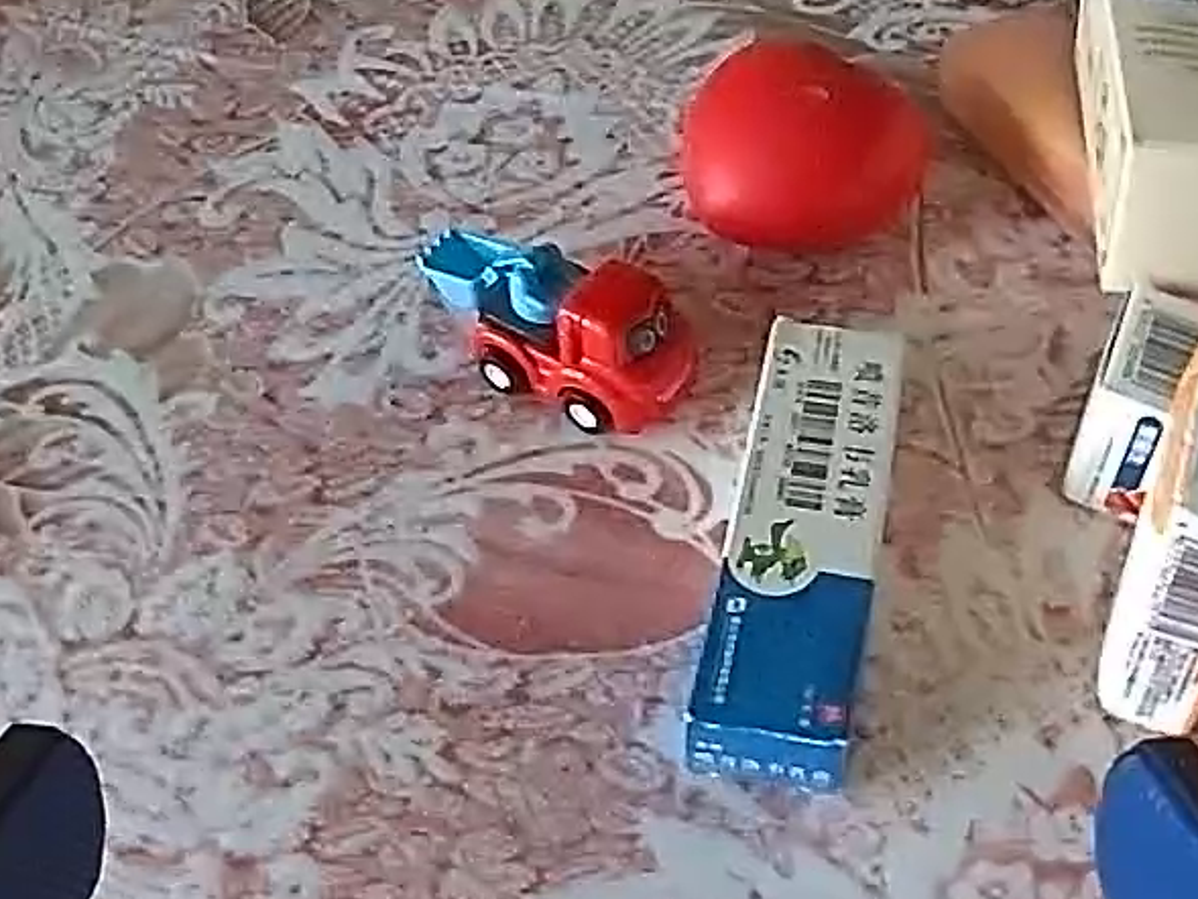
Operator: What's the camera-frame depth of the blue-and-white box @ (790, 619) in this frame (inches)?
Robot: about 10 in
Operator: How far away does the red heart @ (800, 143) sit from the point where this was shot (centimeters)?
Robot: about 32 cm
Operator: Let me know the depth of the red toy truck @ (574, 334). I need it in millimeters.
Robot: about 297 mm
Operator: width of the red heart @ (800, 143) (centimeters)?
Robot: about 7 cm
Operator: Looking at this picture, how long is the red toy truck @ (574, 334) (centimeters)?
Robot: about 6 cm
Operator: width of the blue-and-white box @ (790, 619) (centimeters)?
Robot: about 3 cm
